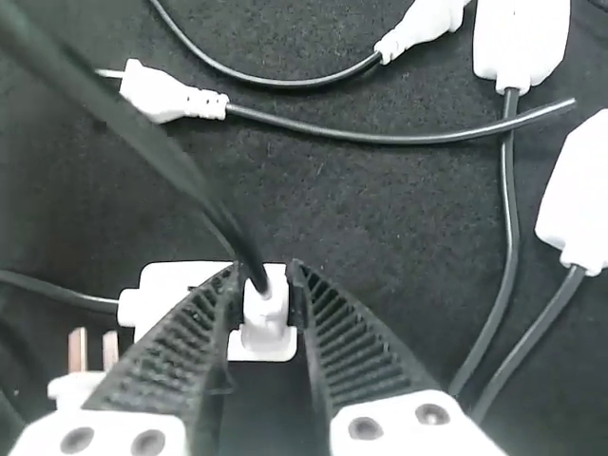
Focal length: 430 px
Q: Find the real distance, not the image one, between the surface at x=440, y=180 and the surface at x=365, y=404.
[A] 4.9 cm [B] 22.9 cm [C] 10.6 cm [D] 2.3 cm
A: [C] 10.6 cm
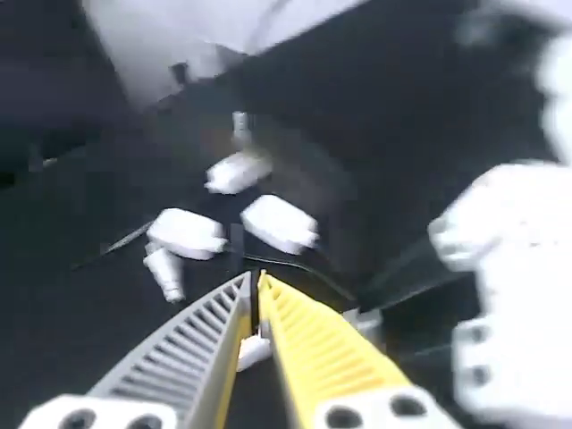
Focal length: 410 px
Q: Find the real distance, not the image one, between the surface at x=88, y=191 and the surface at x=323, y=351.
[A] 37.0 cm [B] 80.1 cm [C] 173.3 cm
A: [A] 37.0 cm
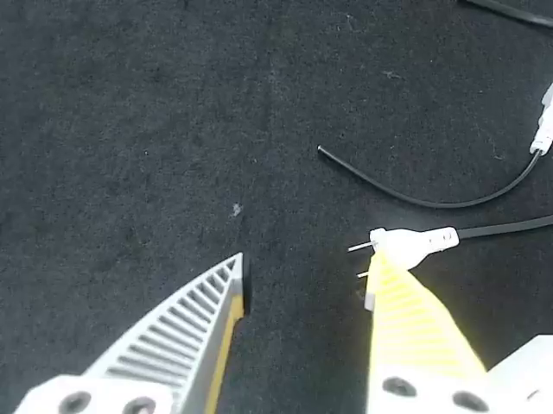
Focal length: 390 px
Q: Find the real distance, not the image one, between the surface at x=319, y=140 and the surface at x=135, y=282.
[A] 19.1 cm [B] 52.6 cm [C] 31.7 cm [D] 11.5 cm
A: [D] 11.5 cm
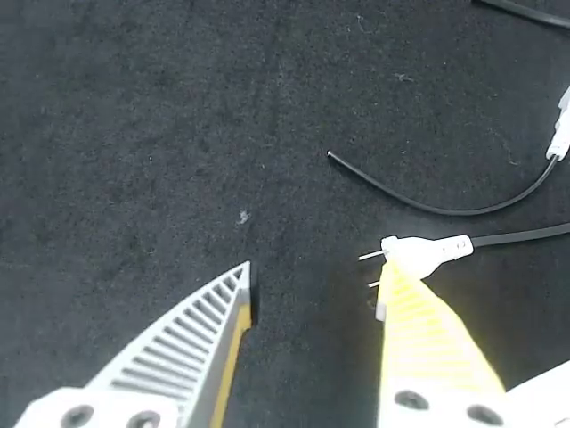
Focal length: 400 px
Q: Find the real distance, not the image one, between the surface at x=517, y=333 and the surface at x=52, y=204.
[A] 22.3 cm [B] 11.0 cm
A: [A] 22.3 cm
